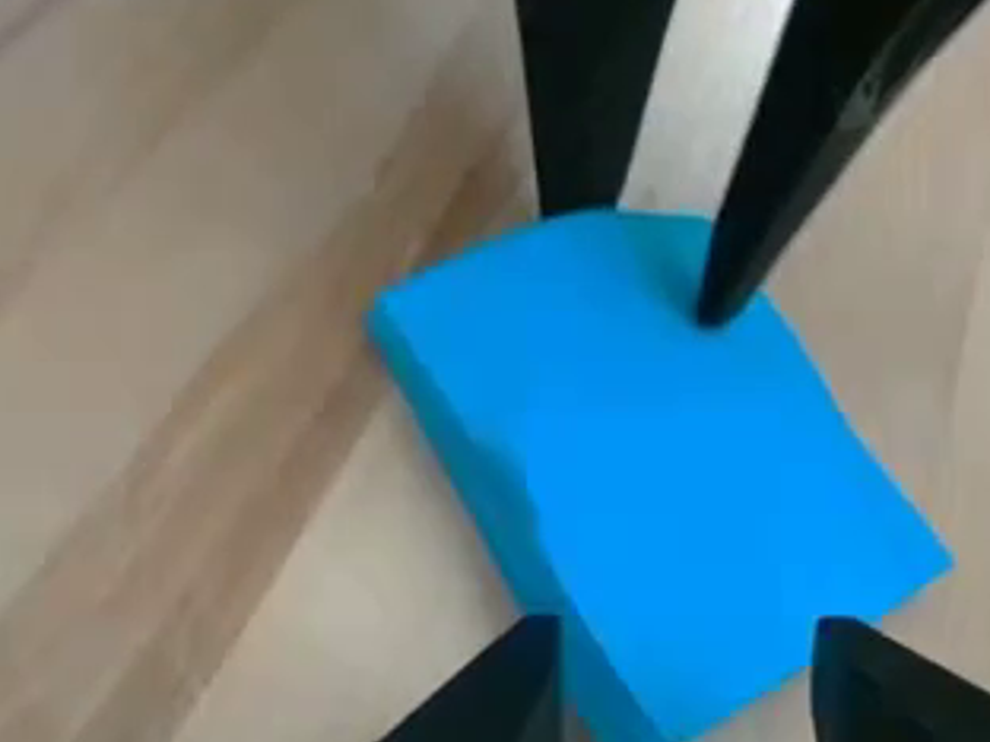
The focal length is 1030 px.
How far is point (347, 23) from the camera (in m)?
0.175
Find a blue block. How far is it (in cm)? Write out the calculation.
Location: (693, 512)
Edge pixels: (503, 239), (789, 674)
Apparent span = √((789 - 503)² + (674 - 239)²) = 521 px
Actual span ≈ 7.5 cm
Depth = focal length · actual span / apparent span = 1030 · 7.5 / 521 = 14.8 cm
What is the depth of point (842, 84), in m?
0.130
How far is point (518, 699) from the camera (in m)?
0.083
